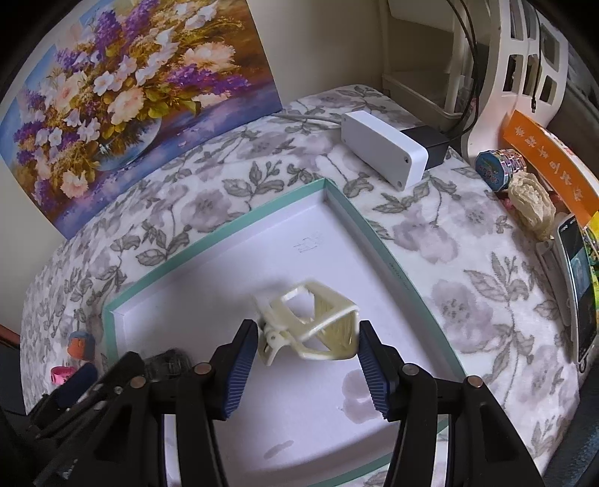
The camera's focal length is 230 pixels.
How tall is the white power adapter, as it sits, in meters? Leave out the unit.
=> 0.049
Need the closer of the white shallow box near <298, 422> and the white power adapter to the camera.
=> white shallow box
